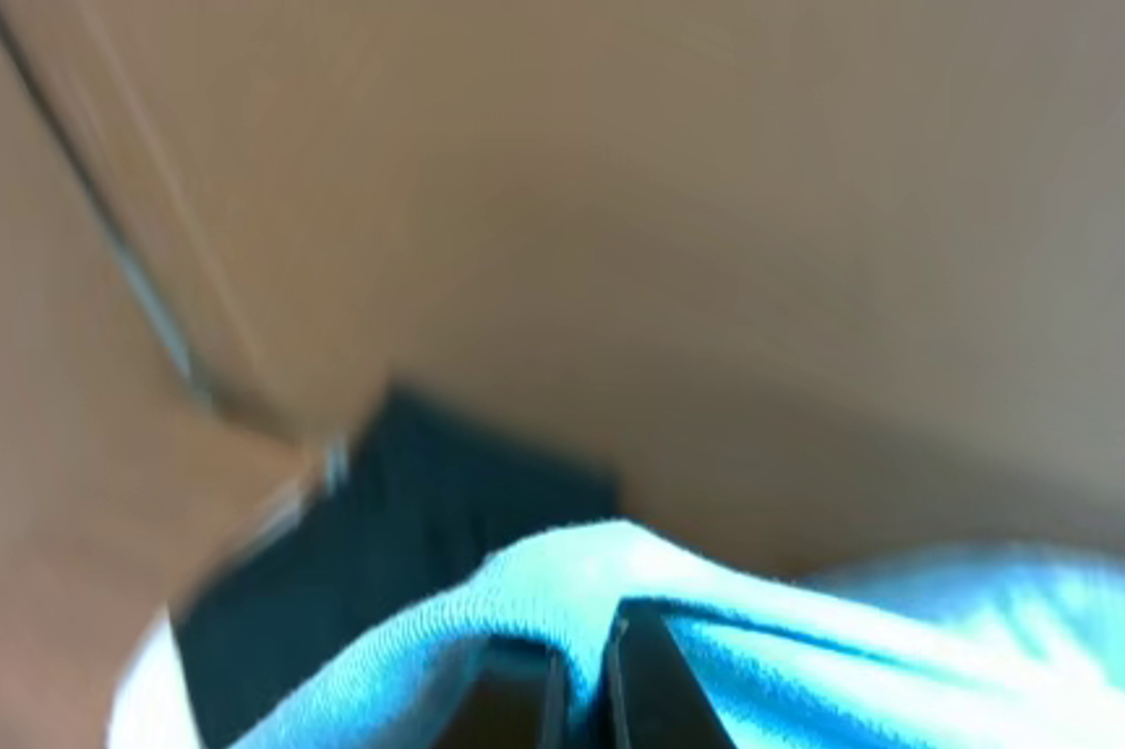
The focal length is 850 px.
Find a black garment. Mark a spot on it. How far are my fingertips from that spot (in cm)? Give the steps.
Where the fingertips would meet: pixel (581, 618), depth ≈ 9.5 cm
Black garment: pixel (450, 489), depth ≈ 51.9 cm
Forward = object depth − fingertip depth = 51.9 − 9.5 = 42.4 cm
Right of the fingertips ≈ -8.5 cm
Down from the fingertips ≈ 7.1 cm
Distance = √(forward² + right² + down²) = √(42.4² + (-8.5)² + 7.1²) = 43.8 cm
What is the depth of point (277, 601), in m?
0.431
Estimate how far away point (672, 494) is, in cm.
54.5
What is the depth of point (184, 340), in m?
0.670
